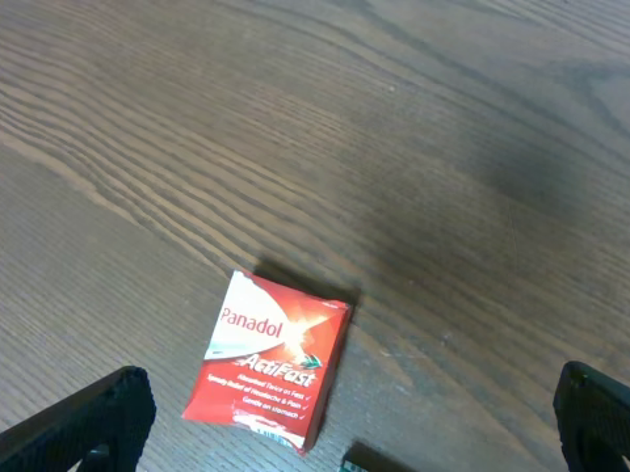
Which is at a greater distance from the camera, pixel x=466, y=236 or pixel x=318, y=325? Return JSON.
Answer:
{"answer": "pixel x=466, y=236"}
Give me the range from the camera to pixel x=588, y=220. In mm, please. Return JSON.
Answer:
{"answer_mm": 267}
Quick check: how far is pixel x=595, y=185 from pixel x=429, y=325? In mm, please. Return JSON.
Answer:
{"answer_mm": 149}
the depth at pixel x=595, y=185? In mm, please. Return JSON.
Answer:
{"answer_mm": 274}
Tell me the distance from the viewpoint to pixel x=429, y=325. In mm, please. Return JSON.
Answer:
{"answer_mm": 261}
